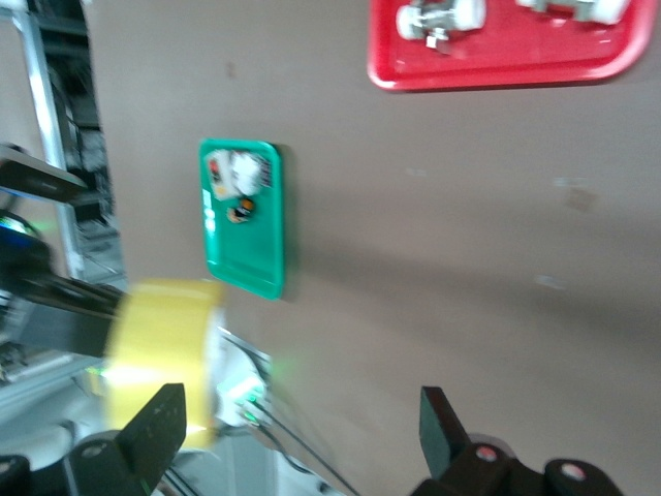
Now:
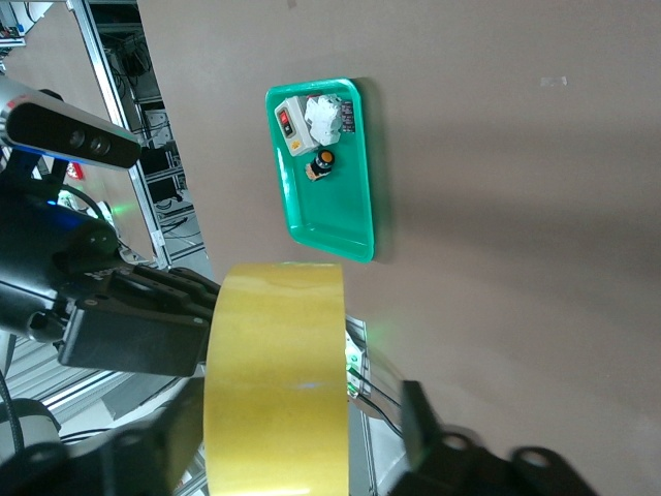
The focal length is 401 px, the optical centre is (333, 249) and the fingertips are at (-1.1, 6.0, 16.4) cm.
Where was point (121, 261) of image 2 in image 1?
[56, 275]
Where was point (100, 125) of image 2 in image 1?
[52, 172]
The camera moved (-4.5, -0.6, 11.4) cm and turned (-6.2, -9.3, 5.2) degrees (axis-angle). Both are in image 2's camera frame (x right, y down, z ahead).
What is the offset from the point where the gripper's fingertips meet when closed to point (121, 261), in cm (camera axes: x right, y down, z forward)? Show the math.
In image 1: (56, 275)
Lens distortion: small, but the parallax is too slight for a reliable depth
Depth by eye ≈ 24.1 cm
Right of the camera = (x - centre x) * depth / focal length = (121 - 333) * 24.1 / 401 = -12.7 cm
Down from the camera = (y - centre y) * depth / focal length = (261 - 249) * 24.1 / 401 = 0.7 cm
From the fingertips = (right, down, depth) - fingertips = (-12.7, 0.7, 24.1) - (-1.1, 6.0, 16.4) = (-11.6, -5.3, 7.7) cm
Would the fingertips close on that exact spot? no
